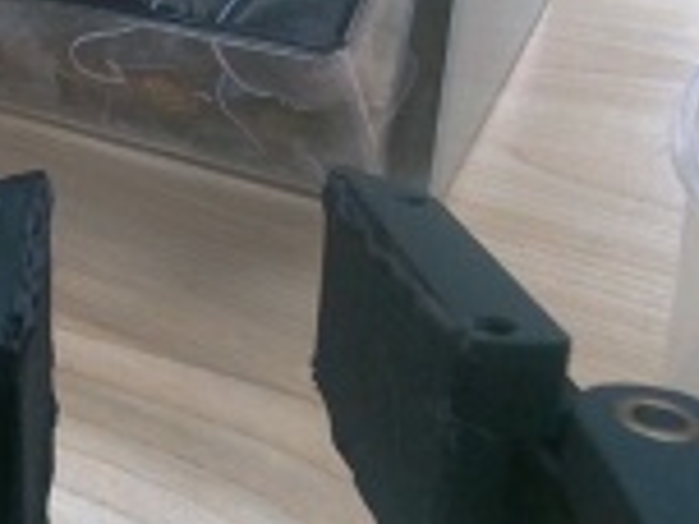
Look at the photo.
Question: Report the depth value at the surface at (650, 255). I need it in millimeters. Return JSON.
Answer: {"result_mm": 258}

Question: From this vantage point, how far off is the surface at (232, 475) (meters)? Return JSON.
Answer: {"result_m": 0.211}

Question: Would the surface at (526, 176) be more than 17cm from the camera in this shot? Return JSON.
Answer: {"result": true}

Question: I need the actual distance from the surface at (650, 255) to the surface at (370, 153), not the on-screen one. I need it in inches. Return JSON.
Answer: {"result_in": 2.8}

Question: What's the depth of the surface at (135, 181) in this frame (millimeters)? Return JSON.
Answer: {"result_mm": 275}

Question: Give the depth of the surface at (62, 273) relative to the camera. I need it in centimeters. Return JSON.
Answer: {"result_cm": 25.0}

